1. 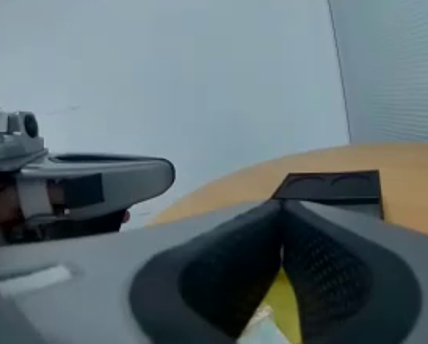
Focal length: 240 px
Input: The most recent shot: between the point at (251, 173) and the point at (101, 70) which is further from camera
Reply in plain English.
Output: Looks like the point at (101, 70).
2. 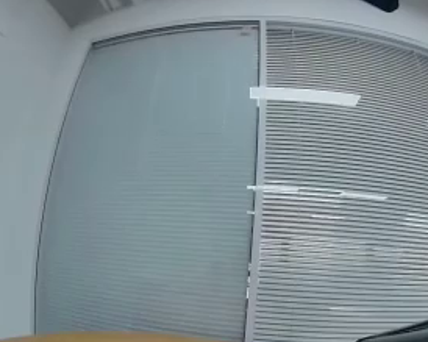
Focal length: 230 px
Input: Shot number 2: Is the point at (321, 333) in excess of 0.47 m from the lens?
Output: Yes
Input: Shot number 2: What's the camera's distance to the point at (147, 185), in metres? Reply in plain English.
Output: Roughly 1.10 m.
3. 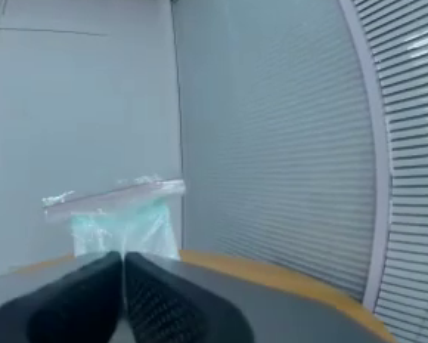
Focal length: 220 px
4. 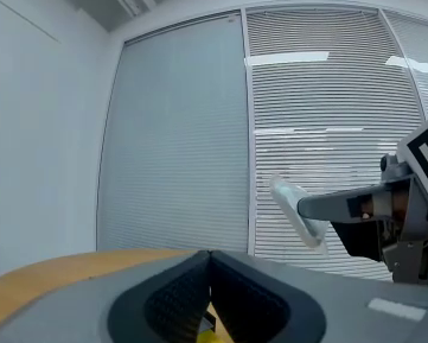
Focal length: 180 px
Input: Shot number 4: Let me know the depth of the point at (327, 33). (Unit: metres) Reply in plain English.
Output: Roughly 0.94 m.
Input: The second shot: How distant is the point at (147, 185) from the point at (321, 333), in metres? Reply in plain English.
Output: Looks like 1.01 m.
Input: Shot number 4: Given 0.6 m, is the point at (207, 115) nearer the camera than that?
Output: No
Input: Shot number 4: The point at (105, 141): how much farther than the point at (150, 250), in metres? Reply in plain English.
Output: Roughly 0.40 m farther from the camera.
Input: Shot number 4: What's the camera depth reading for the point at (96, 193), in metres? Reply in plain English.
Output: It's about 1.23 m away.
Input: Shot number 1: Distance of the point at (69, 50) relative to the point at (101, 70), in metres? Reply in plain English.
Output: Close to 0.28 m.
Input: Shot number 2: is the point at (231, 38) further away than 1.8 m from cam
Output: No
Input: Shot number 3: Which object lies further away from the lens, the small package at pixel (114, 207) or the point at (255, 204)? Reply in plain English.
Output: Farther: the point at (255, 204)
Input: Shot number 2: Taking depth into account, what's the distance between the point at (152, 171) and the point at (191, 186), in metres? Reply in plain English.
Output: They're about 0.21 m apart.
